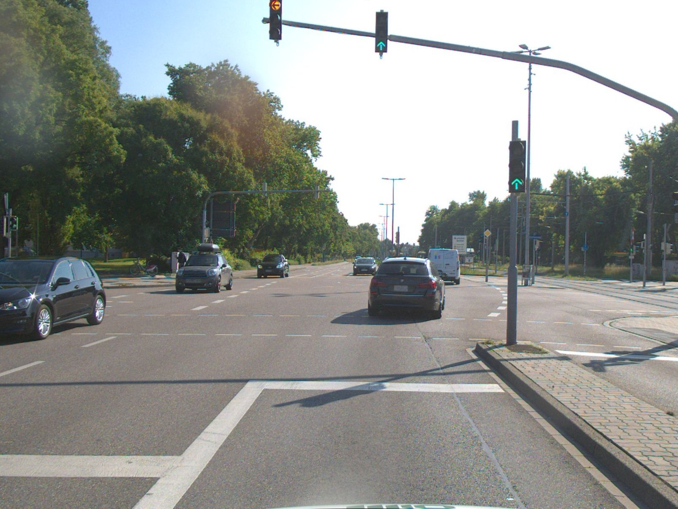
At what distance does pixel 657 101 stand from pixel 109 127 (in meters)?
33.5

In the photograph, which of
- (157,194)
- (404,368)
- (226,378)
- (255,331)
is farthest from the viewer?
(157,194)

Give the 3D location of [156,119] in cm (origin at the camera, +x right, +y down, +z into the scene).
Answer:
(-1218, -862, 4623)

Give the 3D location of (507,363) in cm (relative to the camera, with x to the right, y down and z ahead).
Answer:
(225, 139, 909)

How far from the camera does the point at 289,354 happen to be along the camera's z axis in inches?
411

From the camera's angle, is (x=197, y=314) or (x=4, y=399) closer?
(x=4, y=399)

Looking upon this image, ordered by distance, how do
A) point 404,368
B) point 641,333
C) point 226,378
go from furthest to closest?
point 641,333 → point 404,368 → point 226,378

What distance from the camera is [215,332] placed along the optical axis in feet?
44.2

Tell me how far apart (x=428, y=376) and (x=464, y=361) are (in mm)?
1247

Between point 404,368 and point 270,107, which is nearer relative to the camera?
point 404,368

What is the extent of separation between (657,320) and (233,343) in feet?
41.9

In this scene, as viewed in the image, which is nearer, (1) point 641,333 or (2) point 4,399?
(2) point 4,399

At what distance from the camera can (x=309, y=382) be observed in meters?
8.18

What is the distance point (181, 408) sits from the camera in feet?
22.5

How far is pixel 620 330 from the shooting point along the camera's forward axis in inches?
617

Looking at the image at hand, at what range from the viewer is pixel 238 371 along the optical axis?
8972 millimetres

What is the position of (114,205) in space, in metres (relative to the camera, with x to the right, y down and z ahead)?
(-14.96, -3.09, 46.15)

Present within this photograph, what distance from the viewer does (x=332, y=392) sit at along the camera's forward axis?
769 cm

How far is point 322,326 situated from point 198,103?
43.2 meters

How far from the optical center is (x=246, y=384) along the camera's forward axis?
8120mm

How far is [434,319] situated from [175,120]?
33.9 m

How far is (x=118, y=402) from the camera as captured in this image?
7.12m

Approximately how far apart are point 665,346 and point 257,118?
148ft
